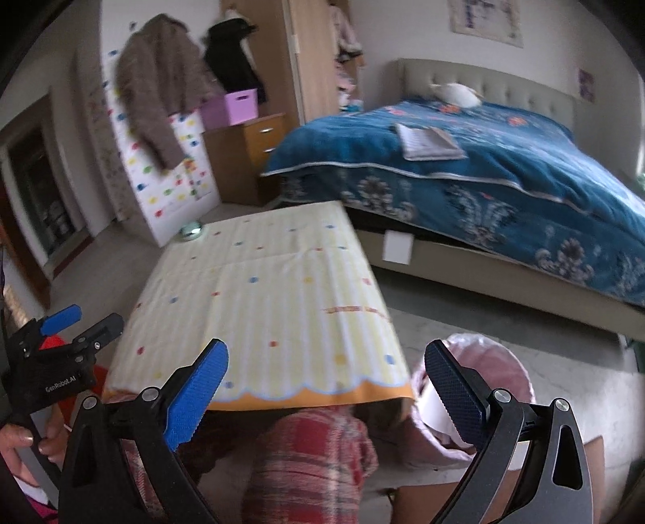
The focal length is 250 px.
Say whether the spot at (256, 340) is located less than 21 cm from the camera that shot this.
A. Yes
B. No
B. No
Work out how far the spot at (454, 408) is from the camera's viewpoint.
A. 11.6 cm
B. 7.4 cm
B. 7.4 cm
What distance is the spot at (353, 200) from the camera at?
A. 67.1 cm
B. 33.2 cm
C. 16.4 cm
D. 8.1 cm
A. 67.1 cm
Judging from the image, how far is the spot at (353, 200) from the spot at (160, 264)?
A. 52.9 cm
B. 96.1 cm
A. 52.9 cm
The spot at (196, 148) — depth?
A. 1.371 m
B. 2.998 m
A. 1.371 m
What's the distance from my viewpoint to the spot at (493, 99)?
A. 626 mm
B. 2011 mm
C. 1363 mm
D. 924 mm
C. 1363 mm
